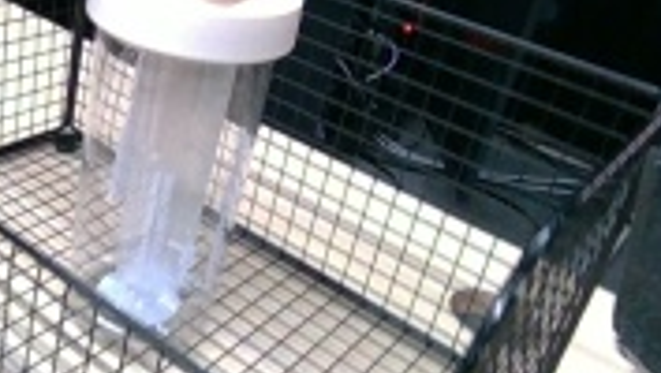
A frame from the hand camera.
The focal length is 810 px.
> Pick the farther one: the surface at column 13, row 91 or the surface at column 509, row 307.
The surface at column 13, row 91
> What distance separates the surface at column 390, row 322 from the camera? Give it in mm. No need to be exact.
Around 446 mm
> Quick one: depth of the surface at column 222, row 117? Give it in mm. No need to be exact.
Around 313 mm
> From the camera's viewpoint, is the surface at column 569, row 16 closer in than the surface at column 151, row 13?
No
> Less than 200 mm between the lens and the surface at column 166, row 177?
No
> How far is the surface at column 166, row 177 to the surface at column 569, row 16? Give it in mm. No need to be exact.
Around 1614 mm
